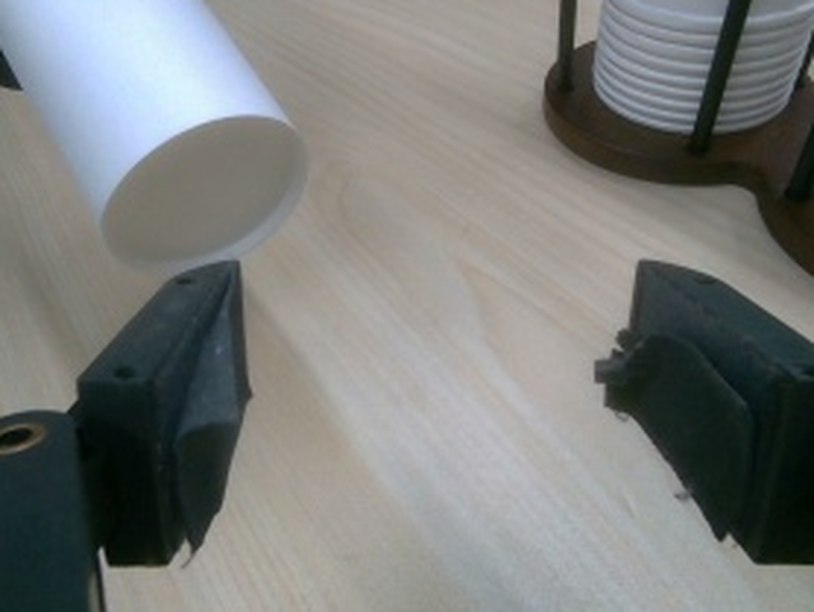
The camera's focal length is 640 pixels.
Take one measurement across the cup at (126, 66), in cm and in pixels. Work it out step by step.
Real size ≈ 4.7 cm
Endpoints: (42, 115), (212, 18)
Size in the image = √((212 - 42)² + (115 - 18)²) = 196 px
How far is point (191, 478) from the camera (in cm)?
7.3
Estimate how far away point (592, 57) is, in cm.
29.1
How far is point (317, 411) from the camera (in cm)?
18.8
